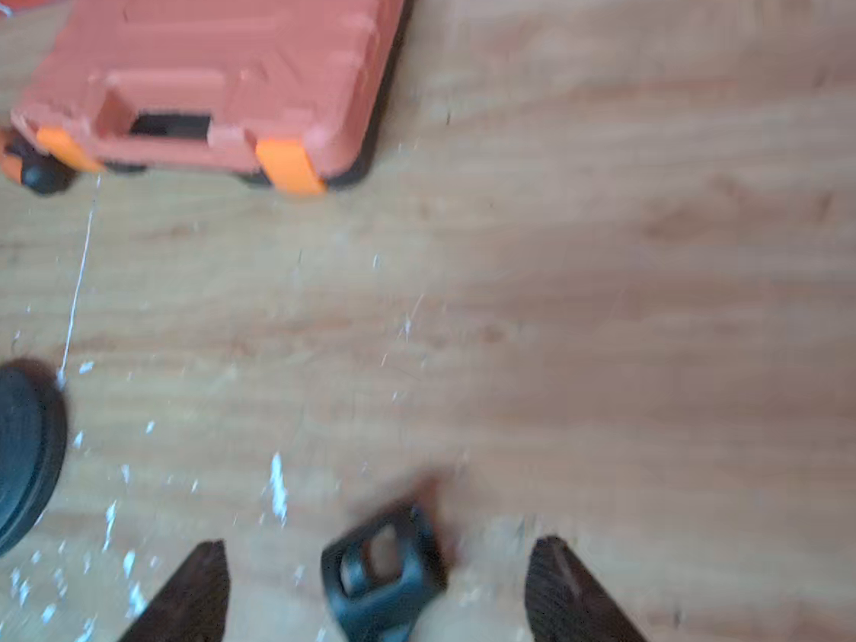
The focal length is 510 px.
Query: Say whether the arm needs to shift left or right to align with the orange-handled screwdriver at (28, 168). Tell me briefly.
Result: Left, that's it.
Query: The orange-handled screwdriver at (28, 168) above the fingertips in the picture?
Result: Yes.
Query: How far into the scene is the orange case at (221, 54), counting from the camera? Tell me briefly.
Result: The depth is 327 mm.
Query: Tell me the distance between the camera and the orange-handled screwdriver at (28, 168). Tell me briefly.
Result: Approximately 380 mm.
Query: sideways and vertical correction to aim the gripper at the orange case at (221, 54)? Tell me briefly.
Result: Move the gripper 105 mm left and 60 mm up.
